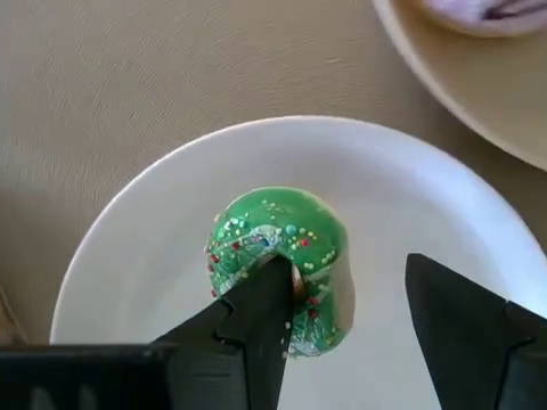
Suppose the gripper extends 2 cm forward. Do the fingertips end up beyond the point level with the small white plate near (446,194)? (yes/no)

no

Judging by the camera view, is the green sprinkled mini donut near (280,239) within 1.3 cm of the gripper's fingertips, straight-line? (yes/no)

no

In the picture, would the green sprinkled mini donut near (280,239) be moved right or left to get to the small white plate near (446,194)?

right

